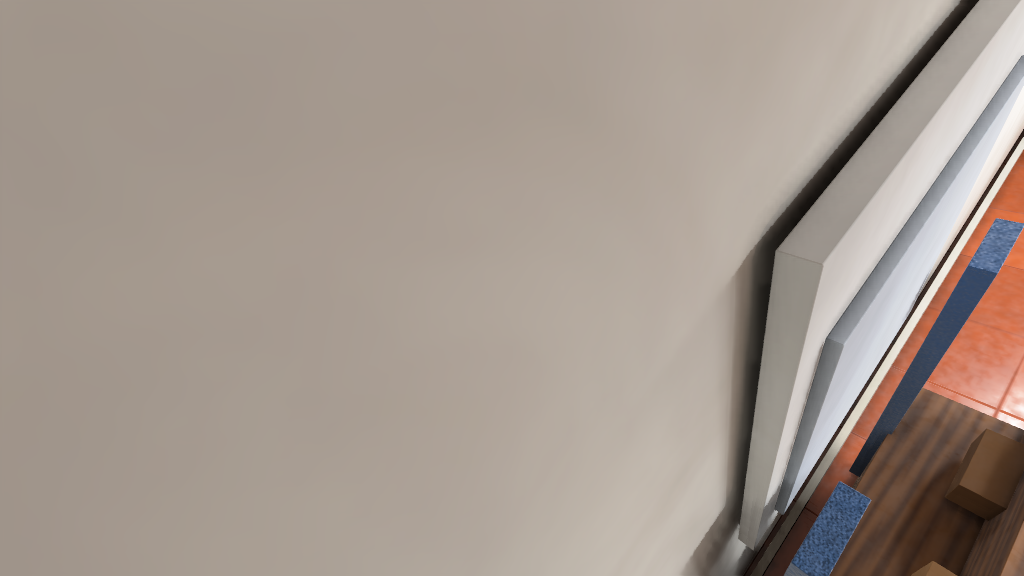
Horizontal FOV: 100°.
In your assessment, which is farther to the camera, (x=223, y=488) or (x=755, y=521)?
(x=755, y=521)

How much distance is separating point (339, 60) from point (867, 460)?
2.306 metres

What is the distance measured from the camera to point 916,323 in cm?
245.2

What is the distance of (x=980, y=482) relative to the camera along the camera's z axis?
1253 mm

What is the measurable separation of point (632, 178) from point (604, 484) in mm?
291

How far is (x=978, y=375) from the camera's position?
2.291 meters

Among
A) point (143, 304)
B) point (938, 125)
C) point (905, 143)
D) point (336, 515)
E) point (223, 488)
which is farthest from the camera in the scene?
point (938, 125)

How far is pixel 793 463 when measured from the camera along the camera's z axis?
0.798m

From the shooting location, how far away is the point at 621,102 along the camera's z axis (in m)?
0.214

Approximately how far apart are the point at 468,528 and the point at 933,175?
2.493ft

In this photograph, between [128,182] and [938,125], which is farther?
[938,125]

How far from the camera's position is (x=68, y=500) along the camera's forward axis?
0.125 m

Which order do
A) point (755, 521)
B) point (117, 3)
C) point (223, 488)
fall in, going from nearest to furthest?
point (117, 3) < point (223, 488) < point (755, 521)

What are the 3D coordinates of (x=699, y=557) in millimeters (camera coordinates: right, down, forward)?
(412, 593, 949)

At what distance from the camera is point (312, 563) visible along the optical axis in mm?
198

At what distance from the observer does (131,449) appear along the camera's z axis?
0.429ft

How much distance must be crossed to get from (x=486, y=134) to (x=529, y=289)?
3.28 inches

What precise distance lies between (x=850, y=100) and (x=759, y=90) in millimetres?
221

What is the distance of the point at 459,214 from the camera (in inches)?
6.93

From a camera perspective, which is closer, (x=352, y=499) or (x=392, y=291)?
(x=392, y=291)

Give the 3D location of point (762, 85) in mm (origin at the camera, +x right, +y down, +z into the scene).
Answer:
(175, -142, 302)

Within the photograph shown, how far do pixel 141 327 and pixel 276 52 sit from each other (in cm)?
8.5

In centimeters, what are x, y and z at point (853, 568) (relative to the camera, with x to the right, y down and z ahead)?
(105.9, 87.0, 133.9)
